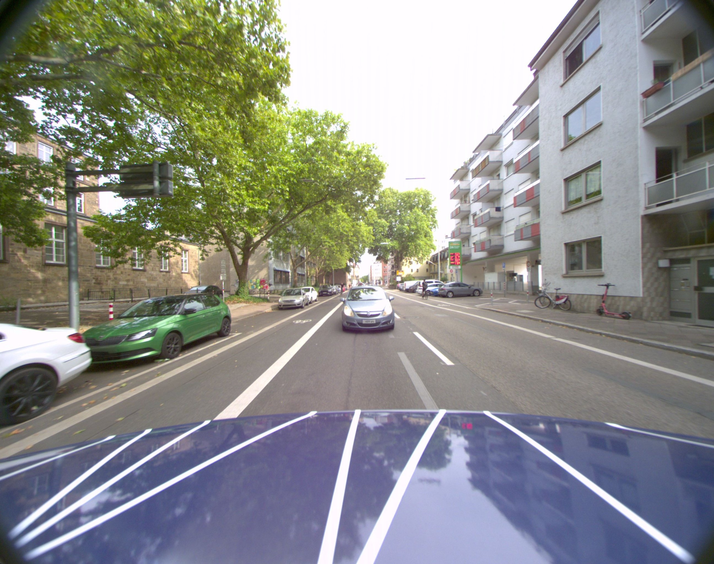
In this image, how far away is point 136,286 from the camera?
26388mm

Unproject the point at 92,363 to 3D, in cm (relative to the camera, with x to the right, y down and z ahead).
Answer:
(-479, 141, 451)

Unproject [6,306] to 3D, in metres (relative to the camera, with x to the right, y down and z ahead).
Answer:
(-23.43, 1.46, 16.70)

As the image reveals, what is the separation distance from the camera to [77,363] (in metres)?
3.85

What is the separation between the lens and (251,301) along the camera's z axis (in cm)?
1951

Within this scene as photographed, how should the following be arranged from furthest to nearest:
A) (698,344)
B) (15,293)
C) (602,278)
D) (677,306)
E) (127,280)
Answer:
(127,280)
(15,293)
(602,278)
(677,306)
(698,344)

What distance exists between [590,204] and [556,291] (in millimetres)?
4065

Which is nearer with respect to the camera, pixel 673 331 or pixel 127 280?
pixel 673 331

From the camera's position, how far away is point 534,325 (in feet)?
30.7

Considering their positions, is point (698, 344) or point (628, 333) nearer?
point (698, 344)

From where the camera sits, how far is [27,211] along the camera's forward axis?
11.9 meters

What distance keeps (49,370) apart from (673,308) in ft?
49.2

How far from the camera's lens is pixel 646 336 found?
6828 millimetres

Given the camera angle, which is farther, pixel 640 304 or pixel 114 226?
pixel 114 226

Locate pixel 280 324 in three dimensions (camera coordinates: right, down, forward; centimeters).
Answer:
(-338, 173, 1085)

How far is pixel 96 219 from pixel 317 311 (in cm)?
1730

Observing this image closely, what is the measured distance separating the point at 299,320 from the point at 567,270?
12405 mm

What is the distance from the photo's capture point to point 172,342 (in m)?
5.70

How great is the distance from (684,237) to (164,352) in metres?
15.3

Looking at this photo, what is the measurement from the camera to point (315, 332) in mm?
8671

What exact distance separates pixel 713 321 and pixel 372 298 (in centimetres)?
1117

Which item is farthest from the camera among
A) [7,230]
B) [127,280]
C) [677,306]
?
[127,280]

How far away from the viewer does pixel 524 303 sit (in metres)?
16.8
